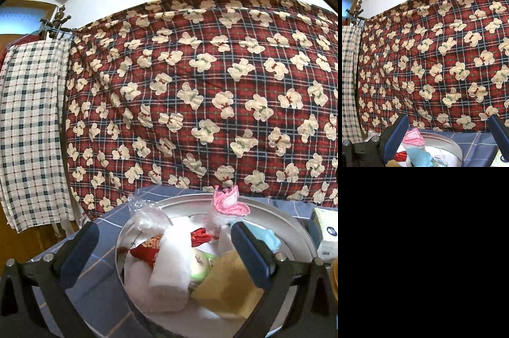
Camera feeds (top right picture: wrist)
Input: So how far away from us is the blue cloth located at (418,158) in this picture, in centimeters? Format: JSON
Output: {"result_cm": 19.2}
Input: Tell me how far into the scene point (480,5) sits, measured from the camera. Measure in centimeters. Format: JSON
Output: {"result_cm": 38.1}
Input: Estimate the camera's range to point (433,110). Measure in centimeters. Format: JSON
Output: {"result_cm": 48.8}
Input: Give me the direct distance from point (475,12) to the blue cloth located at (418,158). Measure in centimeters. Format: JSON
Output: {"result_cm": 55.4}
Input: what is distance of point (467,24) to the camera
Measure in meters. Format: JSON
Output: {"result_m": 0.417}
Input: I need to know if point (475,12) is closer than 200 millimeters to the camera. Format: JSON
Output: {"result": false}
